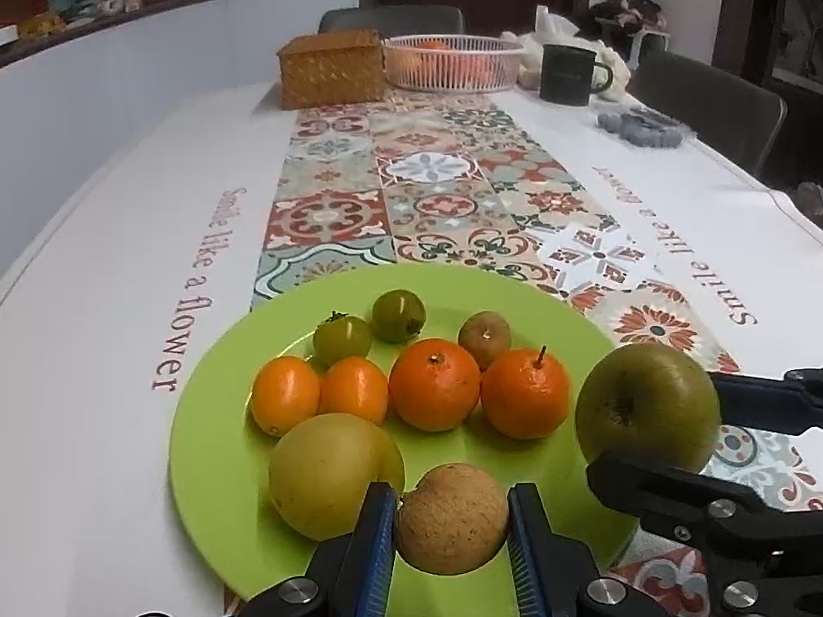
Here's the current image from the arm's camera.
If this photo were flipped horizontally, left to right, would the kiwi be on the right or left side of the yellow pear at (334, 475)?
Left
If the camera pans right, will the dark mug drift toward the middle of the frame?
Yes
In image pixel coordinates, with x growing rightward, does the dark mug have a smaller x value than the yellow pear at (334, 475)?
No
